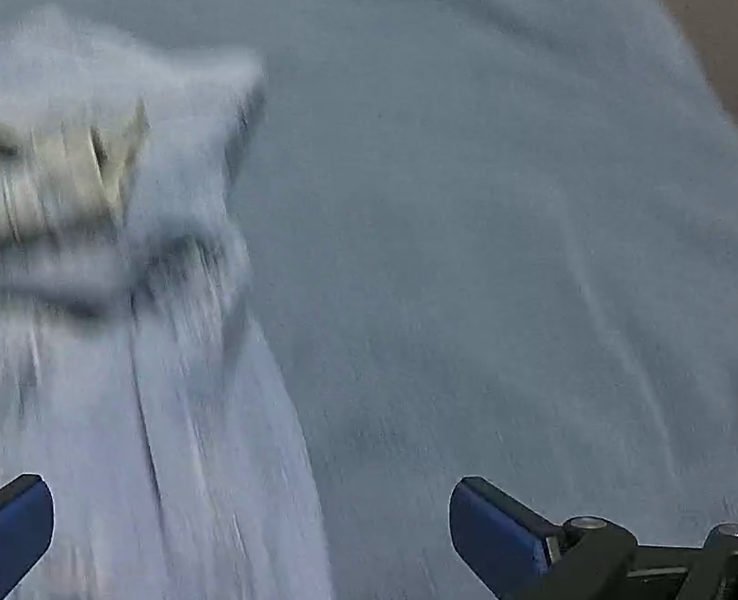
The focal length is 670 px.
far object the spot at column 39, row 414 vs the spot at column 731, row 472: the spot at column 731, row 472
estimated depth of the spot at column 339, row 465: 24.1 centimetres
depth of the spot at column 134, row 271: 28.0 centimetres
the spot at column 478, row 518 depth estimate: 12.0 centimetres
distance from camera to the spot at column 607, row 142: 44.4 centimetres
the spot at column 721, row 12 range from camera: 194.9 centimetres
